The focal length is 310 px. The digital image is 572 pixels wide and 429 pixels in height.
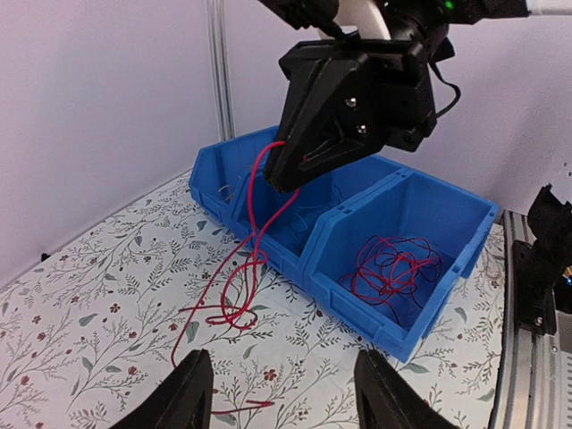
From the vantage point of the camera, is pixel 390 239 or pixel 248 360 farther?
pixel 390 239

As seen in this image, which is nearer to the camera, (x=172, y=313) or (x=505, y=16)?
(x=505, y=16)

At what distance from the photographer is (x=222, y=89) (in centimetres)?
76.6

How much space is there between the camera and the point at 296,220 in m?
0.523

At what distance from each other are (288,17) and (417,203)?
0.376m

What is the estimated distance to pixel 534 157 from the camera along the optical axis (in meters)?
0.444

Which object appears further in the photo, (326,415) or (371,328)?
(371,328)

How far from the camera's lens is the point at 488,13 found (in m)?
0.158

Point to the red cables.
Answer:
(234, 299)

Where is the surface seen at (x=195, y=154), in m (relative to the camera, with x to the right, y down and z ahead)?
(-0.233, -0.149, 0.776)

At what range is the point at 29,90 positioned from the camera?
1.226 ft

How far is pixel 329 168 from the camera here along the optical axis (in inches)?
7.11

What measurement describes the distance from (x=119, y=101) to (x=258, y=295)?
1.576 feet

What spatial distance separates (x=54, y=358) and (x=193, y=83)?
658mm

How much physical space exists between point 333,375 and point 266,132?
0.467m

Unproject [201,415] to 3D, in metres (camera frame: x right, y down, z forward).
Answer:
(-0.026, 0.065, 0.080)

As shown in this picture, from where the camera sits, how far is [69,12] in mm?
378

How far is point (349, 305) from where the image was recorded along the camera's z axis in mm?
308
